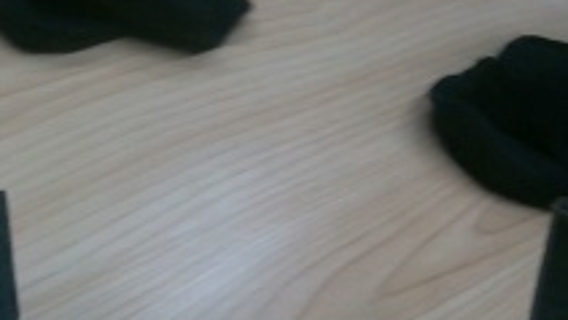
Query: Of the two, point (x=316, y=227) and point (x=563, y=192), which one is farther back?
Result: For point (x=316, y=227) versus point (x=563, y=192), the deeper object is point (x=563, y=192).
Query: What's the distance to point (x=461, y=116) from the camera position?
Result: The distance from the camera to point (x=461, y=116) comes out to 8.9 inches.
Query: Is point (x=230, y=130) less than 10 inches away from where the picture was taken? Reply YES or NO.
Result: YES
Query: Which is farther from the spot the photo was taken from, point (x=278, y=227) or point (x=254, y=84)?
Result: In this photo, of point (x=278, y=227) and point (x=254, y=84), the more distant one is point (x=254, y=84).
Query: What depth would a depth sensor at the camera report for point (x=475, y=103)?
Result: The depth at point (x=475, y=103) is 9.1 inches.
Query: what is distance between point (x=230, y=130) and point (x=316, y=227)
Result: distance from point (x=230, y=130) to point (x=316, y=227) is roughly 1.9 inches
